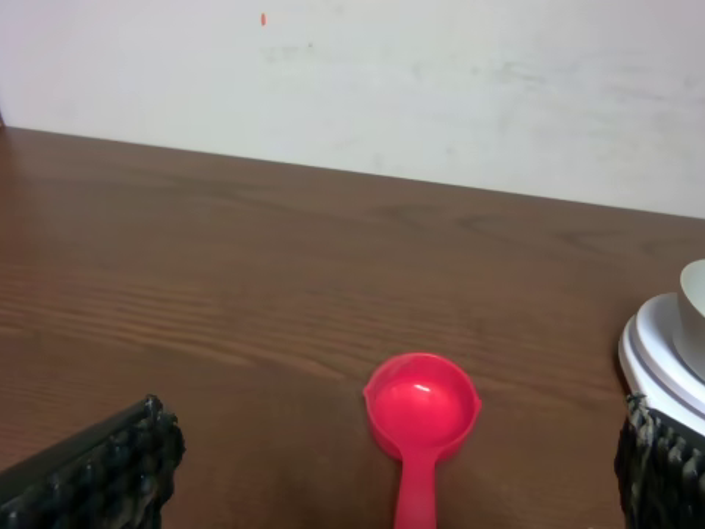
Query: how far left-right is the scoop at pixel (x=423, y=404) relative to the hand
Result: 13 mm to the right
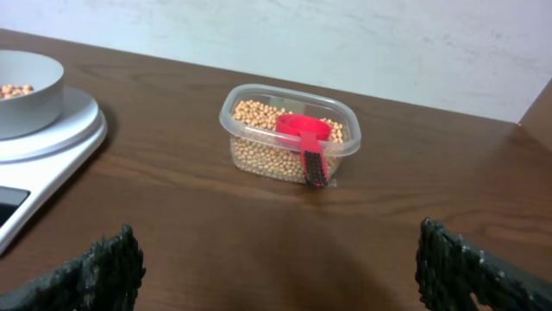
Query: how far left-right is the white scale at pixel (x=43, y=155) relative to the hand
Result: 231 mm to the left
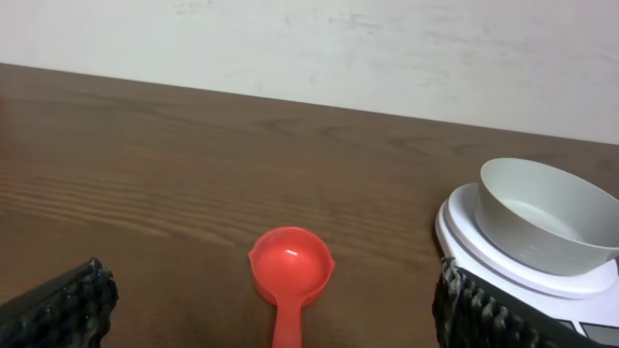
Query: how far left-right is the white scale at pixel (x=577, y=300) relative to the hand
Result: 242 mm to the right
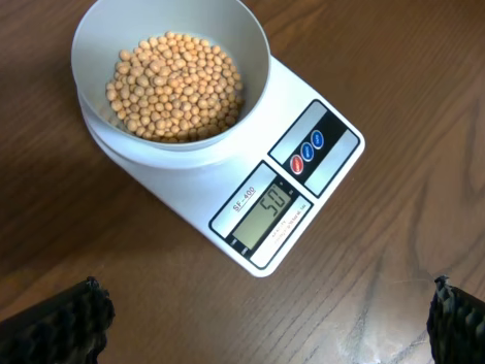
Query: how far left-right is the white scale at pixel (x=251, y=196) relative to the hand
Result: 17 mm to the left
